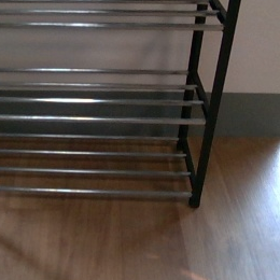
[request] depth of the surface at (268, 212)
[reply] 85.2 centimetres
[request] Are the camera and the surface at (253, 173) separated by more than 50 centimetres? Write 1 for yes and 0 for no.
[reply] 1
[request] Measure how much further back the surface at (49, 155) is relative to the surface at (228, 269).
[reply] 20.5 centimetres
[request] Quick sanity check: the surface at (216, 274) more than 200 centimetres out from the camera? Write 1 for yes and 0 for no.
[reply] 0
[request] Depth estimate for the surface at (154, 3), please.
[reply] 81.9 centimetres
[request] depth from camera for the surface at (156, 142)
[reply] 102.0 centimetres
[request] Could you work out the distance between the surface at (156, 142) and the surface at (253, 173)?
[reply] 22.1 centimetres
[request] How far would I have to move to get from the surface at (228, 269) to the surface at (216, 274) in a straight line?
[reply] 2.4 centimetres
